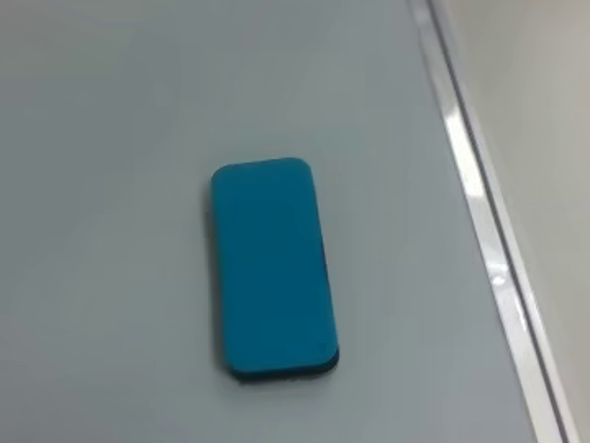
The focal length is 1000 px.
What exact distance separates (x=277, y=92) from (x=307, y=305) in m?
0.149

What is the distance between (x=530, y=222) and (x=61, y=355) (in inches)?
9.43

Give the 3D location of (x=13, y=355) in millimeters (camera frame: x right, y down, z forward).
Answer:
(-136, 65, 476)

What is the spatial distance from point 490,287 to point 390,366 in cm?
6.4

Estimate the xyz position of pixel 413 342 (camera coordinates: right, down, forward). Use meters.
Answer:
(0.055, 0.056, 0.475)

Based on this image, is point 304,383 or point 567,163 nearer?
point 304,383

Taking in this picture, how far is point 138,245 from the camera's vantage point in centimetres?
50.8

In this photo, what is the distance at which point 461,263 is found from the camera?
49.7 cm

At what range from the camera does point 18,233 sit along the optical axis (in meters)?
0.513

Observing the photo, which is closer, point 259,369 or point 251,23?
point 259,369

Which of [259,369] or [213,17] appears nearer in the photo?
[259,369]

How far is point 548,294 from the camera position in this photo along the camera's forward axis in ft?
1.598

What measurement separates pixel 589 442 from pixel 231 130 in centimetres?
23.7

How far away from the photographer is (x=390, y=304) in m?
0.486

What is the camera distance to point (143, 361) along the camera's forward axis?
0.473 metres

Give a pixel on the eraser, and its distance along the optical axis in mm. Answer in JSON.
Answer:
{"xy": [272, 268], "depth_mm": 473}

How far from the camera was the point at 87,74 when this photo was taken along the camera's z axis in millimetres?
574

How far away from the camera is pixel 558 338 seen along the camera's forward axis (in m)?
0.475
